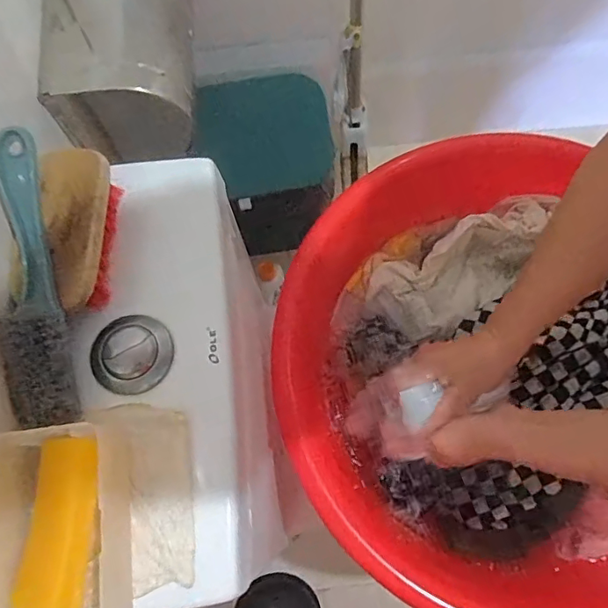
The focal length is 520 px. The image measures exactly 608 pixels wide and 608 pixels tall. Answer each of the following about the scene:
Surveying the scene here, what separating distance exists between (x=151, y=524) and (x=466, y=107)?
1186 mm

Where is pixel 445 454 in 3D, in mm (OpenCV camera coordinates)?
(129, 137, 462)

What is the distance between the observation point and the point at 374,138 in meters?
1.290

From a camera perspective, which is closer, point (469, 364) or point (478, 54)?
point (469, 364)

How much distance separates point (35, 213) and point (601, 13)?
118.4 centimetres

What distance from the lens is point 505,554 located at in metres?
0.523

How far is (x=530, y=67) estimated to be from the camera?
3.798ft

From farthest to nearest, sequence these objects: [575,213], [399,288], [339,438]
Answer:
[399,288]
[339,438]
[575,213]

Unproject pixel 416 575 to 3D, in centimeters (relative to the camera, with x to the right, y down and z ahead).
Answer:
(11.0, 26.6, 49.5)

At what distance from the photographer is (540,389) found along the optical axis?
544 mm

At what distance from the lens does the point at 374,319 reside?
0.623 metres

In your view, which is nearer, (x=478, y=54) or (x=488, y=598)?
(x=488, y=598)

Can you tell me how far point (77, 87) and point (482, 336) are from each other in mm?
413

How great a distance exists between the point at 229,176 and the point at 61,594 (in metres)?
0.546

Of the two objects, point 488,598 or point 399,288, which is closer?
point 488,598

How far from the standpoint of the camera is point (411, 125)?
126.6 cm

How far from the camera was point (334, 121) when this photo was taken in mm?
982

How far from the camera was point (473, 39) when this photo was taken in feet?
3.489

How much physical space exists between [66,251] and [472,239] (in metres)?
0.446

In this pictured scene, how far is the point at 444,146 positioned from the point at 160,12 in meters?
0.327

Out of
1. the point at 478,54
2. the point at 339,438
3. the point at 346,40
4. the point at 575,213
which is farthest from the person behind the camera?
the point at 478,54

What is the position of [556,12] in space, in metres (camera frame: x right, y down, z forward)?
(0.507, -0.582, 1.043)

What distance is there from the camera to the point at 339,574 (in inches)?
38.50
